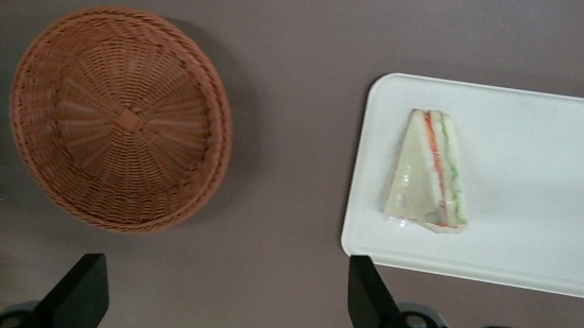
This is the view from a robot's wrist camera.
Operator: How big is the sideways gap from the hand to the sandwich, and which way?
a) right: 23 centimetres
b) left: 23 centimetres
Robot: a
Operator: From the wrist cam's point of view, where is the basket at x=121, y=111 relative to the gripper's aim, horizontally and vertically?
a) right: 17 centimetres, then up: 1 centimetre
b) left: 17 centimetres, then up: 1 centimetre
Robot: b
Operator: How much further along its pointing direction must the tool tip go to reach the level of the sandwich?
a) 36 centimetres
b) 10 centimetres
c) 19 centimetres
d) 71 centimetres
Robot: a
